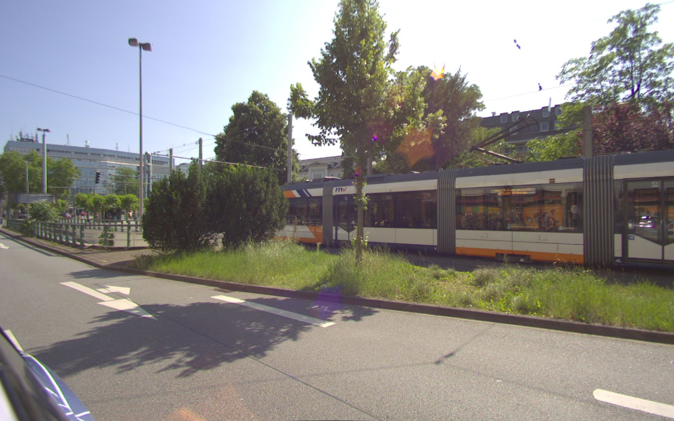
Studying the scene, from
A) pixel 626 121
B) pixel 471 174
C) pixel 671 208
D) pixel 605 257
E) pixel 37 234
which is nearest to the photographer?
pixel 671 208

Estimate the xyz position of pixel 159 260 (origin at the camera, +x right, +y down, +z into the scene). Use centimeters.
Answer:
(-485, 140, 986)

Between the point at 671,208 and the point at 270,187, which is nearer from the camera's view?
the point at 671,208

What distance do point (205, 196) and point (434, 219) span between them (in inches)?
323

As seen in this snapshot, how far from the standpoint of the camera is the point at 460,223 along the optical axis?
12.6 m

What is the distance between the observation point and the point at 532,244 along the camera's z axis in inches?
431

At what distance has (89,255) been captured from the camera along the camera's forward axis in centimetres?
1317

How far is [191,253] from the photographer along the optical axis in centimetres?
1102

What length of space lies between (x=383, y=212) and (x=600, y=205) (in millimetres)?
8478

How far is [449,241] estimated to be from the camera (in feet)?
42.3

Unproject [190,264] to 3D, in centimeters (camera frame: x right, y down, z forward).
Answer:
(-369, 140, 913)

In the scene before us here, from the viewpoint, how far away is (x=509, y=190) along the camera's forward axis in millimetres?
11424

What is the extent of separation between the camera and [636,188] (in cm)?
927

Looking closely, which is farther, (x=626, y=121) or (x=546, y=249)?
(x=626, y=121)

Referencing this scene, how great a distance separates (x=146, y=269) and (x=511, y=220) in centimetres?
1260

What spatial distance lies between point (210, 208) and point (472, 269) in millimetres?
8385

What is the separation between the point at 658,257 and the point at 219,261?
447 inches

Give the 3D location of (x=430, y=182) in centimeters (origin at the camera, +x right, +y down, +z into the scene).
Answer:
(375, -97, 1329)

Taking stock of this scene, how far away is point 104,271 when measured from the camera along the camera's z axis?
9.93 meters

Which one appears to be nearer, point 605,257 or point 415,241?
point 605,257

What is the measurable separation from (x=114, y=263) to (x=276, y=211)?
521 cm

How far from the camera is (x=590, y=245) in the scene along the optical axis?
9.98m

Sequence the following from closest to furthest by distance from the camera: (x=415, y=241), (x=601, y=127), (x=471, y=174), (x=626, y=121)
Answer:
1. (x=471, y=174)
2. (x=415, y=241)
3. (x=626, y=121)
4. (x=601, y=127)
